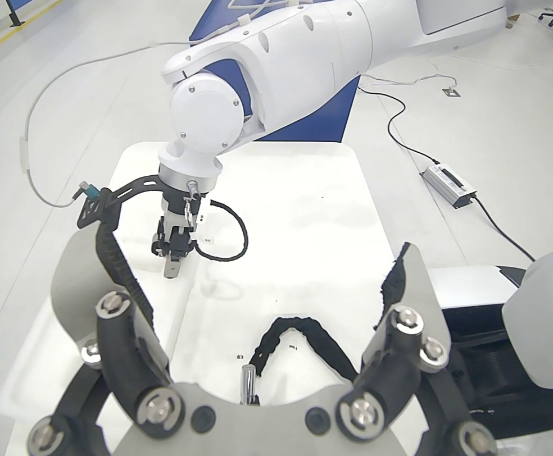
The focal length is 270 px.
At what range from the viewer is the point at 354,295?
47.0 cm

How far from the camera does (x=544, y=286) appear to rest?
15.45 inches

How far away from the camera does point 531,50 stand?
3183 millimetres

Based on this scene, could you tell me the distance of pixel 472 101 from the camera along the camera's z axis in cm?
225.3

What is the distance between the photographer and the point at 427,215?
1465 millimetres

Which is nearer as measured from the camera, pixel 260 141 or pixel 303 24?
pixel 303 24

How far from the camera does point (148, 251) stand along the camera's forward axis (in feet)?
1.500

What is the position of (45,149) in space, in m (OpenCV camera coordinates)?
(-1.449, -0.495, 1.562)

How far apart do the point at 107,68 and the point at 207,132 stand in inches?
105.77

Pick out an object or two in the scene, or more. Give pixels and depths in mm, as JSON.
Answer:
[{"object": "cylinder", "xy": [246, 378], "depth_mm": 362}]

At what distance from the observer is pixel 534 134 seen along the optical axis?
6.677 feet

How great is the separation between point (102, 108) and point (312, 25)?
85.29 inches

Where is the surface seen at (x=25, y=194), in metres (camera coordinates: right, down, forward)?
(-1.376, -0.185, 1.349)

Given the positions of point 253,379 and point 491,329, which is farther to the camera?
point 491,329

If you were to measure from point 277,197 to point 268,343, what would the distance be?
1.031 ft

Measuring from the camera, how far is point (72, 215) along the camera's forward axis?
129.0 cm

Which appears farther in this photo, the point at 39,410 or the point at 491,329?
the point at 491,329

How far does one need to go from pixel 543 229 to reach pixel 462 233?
0.513m
